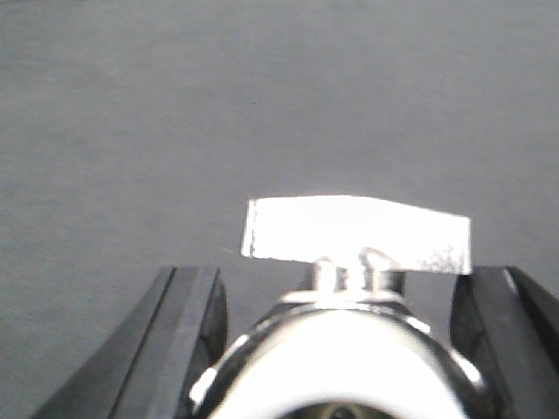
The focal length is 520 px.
- the flat handles length estimate: 5 cm
